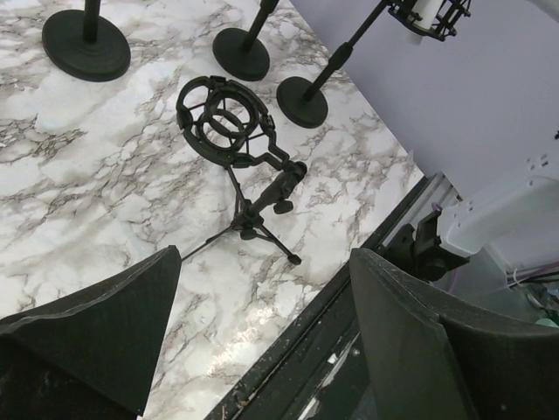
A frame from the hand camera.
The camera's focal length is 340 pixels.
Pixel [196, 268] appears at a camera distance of 45.5 cm.
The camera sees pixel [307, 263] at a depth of 54.1 cm.
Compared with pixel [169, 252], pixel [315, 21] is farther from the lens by 65.9 cm.
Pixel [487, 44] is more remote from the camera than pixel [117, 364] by 52.5 cm.
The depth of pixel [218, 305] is 45.1 cm.
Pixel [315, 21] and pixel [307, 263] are 59.0 cm apart.
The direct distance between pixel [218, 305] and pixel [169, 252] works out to 33.1 cm.
